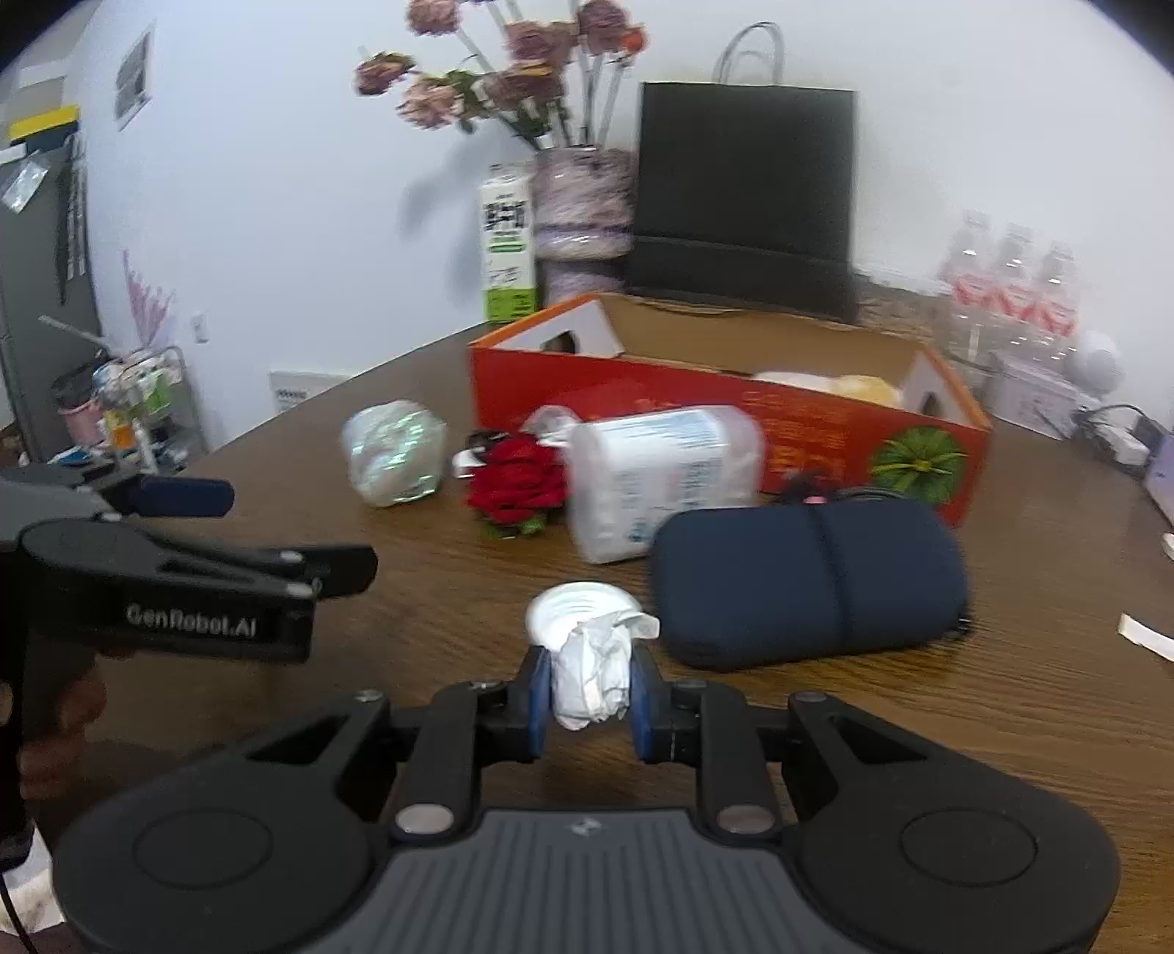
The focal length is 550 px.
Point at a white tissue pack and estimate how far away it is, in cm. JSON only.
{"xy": [633, 472], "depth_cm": 23.4}
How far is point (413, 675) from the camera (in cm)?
20.6
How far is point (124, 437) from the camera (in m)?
1.322
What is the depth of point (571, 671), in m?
0.136
